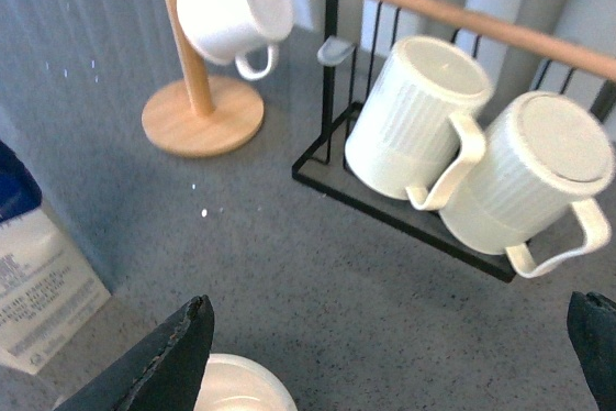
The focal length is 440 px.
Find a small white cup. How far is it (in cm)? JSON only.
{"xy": [549, 159], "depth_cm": 26.0}
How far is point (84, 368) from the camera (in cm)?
30.5
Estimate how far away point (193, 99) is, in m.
0.463
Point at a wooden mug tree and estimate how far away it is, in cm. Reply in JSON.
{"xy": [202, 115], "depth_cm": 47.5}
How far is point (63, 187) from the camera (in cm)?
41.7
